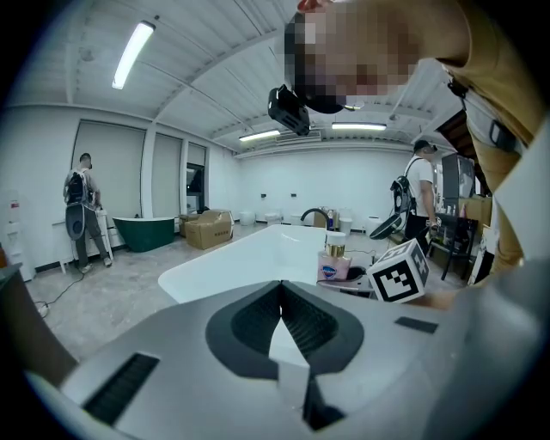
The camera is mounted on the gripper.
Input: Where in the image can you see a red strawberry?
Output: I don't see any red strawberry in this image.
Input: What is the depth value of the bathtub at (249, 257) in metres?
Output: 1.14 metres
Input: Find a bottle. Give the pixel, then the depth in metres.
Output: (333, 263), 0.24 metres
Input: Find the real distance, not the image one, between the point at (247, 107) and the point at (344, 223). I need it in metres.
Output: 3.56 metres
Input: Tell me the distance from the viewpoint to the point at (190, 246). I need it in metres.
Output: 2.25 metres
